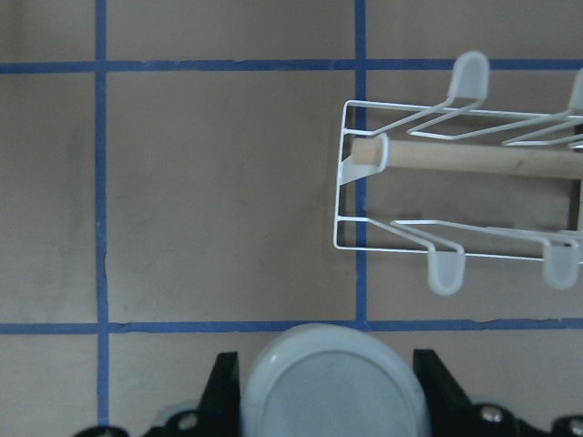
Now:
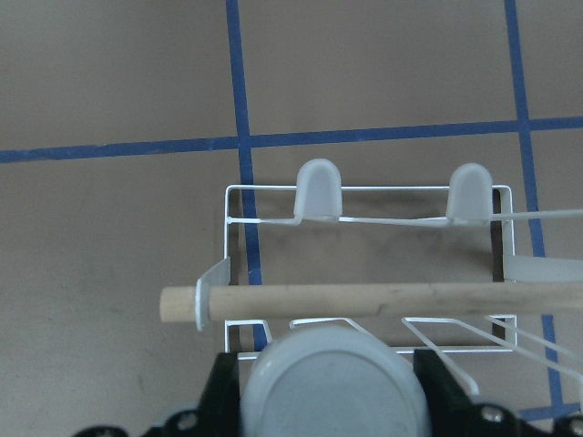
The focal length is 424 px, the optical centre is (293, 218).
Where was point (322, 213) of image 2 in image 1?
[469, 96]
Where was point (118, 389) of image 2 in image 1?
[243, 266]
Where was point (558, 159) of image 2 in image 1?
out of view
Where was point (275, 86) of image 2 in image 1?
[392, 15]
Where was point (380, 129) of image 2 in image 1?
hidden
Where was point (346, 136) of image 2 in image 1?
[452, 64]
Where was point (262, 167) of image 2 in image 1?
[375, 88]
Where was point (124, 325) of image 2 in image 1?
[250, 214]
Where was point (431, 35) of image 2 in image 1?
out of view
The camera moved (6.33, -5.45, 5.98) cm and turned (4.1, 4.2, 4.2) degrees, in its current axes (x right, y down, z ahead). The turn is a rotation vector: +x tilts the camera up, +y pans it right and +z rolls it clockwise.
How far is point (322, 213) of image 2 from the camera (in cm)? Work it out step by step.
Match in image 1: (469, 96)
Lens distortion: small
Corrected for the turn = (469, 96) rotated by (-4.1, -4.2, -4.2) degrees = (423, 120)
Parallax in x = 423 - 322 = 101 px
Pixels from centre = 423 - 293 = 130 px
Depth = (focal length × move right - pixels from centre × move ahead) / parallax = (424 × 6.33 - 130 × 5.98) / 101 = (2683.92 - 777.4) / 101 = 1906.52 / 101 = 18.9 cm
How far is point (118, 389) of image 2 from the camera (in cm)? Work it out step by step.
Match in image 1: (243, 266)
Lens distortion: small
Corrected for the turn = (243, 266) rotated by (-4.1, -4.2, -4.2) degrees = (215, 303)
Parallax in x = 215 - 118 = 97 px
Pixels from centre = 215 - 293 = -78 px
Depth = (focal length × move right - pixels from centre × move ahead) / parallax = (424 × 6.33 - (-78) × 5.98) / 97 = (2683.92 - (-466.44)) / 97 = 3150.36 / 97 = 32.5 cm
